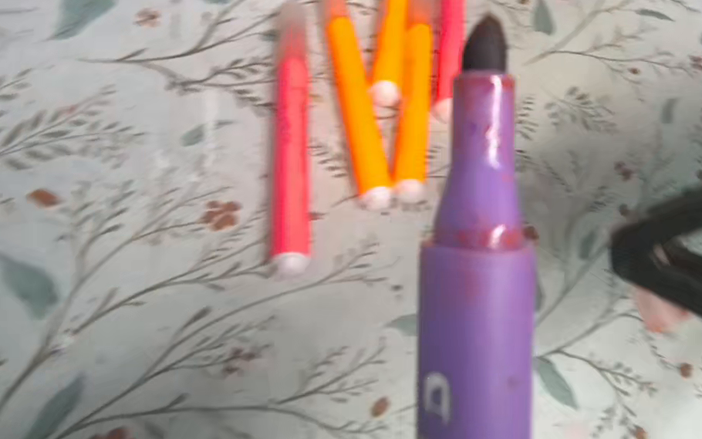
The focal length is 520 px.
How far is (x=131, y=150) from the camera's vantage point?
0.244 metres

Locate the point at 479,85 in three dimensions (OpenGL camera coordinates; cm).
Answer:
(1.5, 1.5, -6.0)

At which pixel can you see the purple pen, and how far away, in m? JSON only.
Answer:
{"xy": [477, 339], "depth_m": 0.058}

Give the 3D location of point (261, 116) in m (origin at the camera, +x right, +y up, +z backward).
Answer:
(-0.039, 0.046, -0.260)

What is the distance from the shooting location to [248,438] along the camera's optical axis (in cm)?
20.7

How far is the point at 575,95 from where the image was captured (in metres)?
0.297

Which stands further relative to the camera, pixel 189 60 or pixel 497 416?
pixel 189 60

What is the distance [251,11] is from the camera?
282 mm

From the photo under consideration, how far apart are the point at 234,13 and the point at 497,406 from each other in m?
0.261

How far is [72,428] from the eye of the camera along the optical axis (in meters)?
0.203

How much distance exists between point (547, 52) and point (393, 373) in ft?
0.683

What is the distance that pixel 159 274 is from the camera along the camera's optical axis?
8.89 inches

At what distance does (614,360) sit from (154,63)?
0.253 metres

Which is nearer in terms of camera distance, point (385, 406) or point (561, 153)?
point (385, 406)

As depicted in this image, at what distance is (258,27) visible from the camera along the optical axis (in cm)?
27.9

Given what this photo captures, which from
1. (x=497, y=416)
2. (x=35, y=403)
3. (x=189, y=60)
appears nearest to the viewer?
(x=497, y=416)

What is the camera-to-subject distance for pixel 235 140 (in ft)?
0.829

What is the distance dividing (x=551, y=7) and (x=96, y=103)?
0.869ft
